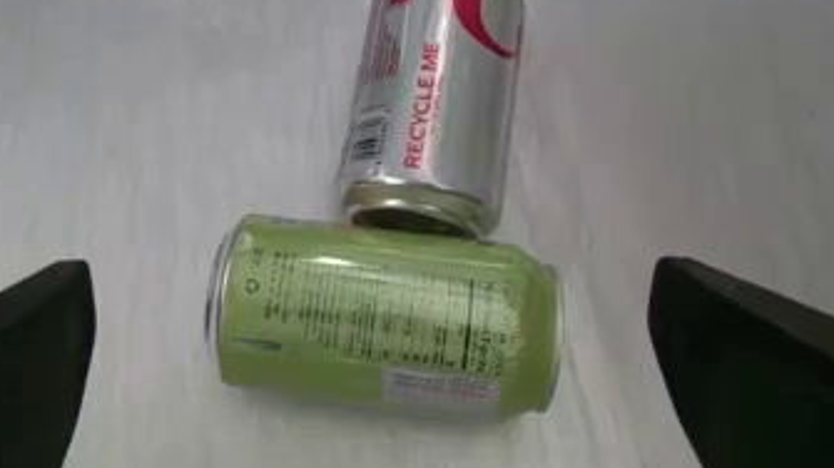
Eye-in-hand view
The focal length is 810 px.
Suppose you drive the end effector forward by 0.1 m. Would you still come up short of the silver can at (434, 83)? Yes or no?
Answer: Yes.
Suppose you drive the end effector forward by 0.36 m. Would you still come up short of the green can at (392, 317)? Yes or no?
Answer: No.
what correction lines the end effector up with the green can at (392, 317)? horizontal and vertical
Answer: In its own frame, the gripper should go toward the green can at (392, 317) by 0.020 m to the right and 0.086 m down.
Relative to where the hand is now, is the silver can at (434, 83) left or right?
Answer: Measured against the claw, the silver can at (434, 83) lies right.
